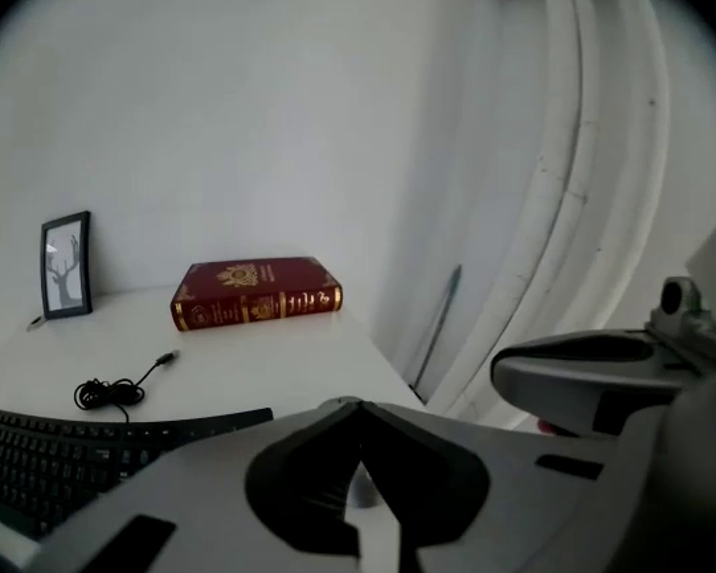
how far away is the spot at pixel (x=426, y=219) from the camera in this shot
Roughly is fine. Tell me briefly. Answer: Close to 58 cm.
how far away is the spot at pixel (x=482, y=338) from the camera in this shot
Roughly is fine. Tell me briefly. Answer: Close to 47 cm.
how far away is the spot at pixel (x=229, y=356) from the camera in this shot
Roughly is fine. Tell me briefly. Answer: Close to 22 cm.
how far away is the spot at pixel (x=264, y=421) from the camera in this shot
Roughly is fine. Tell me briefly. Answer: Close to 14 cm.
